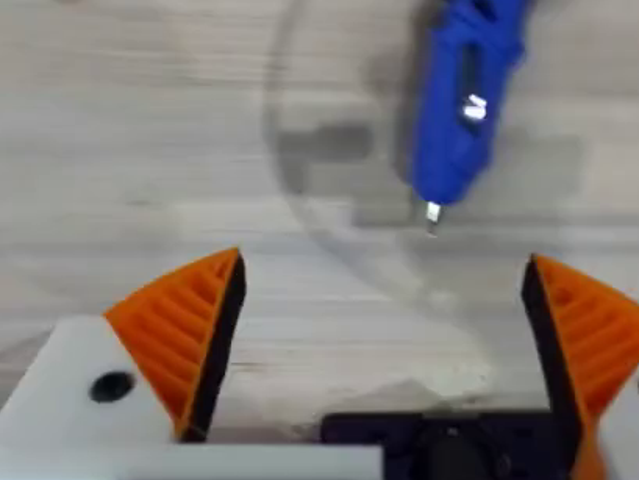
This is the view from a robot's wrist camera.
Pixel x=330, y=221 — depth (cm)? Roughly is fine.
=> 39cm
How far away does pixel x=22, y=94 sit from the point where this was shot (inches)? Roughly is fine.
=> 14in
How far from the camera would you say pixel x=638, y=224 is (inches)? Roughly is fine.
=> 15in
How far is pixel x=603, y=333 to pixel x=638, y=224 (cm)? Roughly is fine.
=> 28cm
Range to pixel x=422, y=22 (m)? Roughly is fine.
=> 0.34m
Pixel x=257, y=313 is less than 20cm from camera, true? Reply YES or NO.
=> NO
